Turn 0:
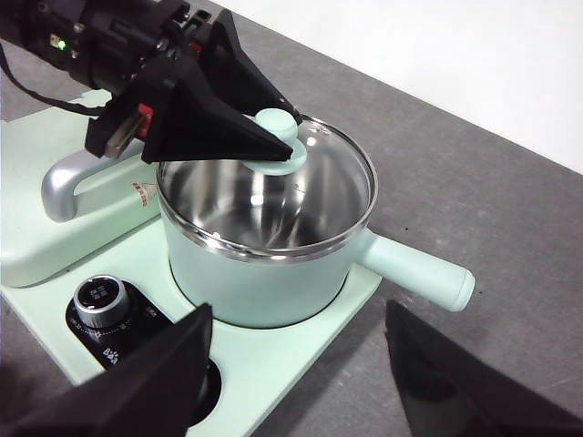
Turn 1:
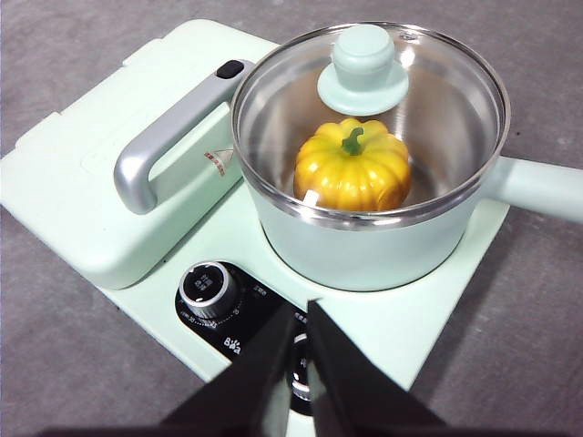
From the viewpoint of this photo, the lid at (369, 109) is 8.5 inches away.
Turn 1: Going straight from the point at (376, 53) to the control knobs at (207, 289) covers 6.7 inches.
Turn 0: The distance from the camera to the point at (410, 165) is 22.3 inches.
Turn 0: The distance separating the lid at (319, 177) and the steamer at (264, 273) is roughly 4.0 inches.
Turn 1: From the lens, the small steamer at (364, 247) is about 8.6 inches away.
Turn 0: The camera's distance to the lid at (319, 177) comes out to 12.7 inches.
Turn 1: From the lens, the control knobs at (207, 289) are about 10.3 inches away.
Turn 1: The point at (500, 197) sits 9.5 inches from the camera.
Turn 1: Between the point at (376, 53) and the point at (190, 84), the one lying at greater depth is the point at (190, 84).
